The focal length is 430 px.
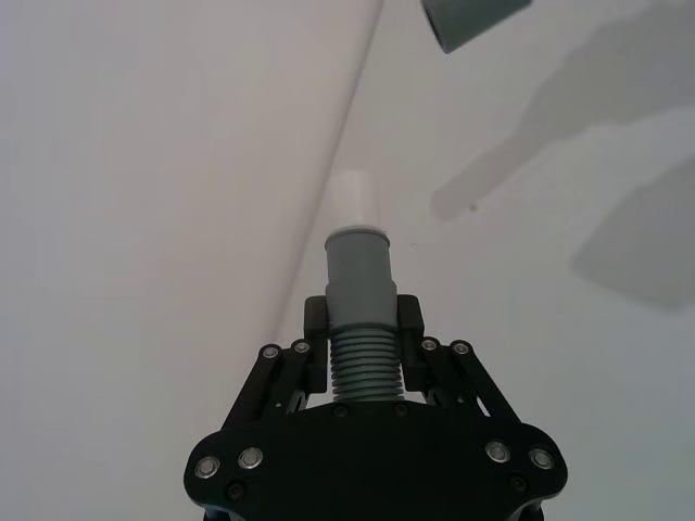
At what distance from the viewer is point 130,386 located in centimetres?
31.5

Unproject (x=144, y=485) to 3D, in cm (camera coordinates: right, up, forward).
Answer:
(-14.3, -15.8, 30.0)

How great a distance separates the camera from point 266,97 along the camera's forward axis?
1.186 feet

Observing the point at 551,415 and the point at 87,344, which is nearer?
the point at 551,415

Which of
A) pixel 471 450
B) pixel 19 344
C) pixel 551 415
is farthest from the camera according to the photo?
pixel 19 344

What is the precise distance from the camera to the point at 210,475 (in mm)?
84

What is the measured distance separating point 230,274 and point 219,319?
3.7cm

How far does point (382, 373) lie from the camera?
137mm

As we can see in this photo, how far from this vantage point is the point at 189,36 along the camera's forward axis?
12.82 inches

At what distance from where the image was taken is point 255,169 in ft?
1.165

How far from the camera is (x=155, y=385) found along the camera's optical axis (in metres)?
0.322

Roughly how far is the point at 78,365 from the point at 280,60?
11.35 inches

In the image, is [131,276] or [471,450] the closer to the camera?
[471,450]

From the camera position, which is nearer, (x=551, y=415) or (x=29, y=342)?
(x=551, y=415)

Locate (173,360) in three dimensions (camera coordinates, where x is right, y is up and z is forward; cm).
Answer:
(-13.3, -7.5, 32.6)

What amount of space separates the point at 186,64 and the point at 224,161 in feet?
0.252

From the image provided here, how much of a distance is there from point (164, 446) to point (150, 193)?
0.607 ft

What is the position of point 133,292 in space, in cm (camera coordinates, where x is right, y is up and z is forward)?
(-15.7, -2.2, 31.3)

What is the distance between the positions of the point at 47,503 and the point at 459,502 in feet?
1.064

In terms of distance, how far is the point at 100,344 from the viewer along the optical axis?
30.2 centimetres

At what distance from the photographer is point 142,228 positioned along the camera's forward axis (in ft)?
1.032

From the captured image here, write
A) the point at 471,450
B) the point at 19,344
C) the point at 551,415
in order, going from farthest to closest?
the point at 19,344 → the point at 551,415 → the point at 471,450

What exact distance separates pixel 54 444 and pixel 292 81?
332 mm
